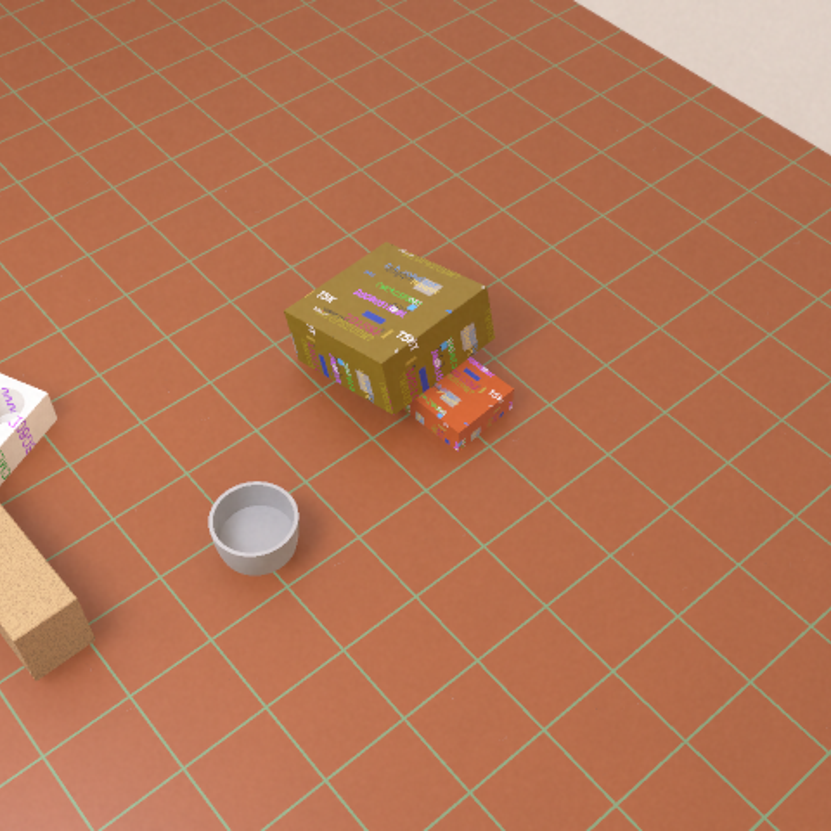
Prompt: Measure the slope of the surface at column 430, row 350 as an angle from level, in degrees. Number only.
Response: 76

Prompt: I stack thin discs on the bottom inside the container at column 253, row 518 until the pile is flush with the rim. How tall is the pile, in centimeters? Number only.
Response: 2.1

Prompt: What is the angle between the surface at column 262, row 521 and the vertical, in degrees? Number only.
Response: 90

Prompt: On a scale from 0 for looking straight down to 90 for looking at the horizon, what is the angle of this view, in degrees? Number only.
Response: 39

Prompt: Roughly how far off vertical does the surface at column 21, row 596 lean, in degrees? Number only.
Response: 90

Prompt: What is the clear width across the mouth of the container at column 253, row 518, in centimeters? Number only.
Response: 5.1

